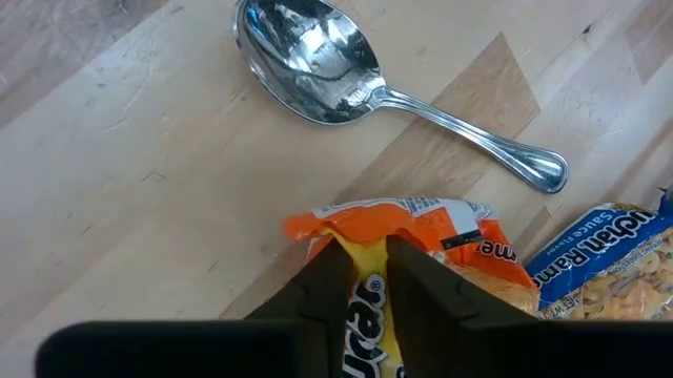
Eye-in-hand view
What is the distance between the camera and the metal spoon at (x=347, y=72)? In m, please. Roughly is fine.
0.11 meters.

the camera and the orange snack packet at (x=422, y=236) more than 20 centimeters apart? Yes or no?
No.

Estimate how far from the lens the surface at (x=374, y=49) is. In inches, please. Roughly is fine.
5 inches.

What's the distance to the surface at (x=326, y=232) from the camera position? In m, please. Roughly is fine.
0.10 meters.

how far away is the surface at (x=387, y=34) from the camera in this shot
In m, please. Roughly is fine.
0.13 meters.

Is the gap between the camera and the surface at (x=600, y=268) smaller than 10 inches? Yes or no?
Yes.

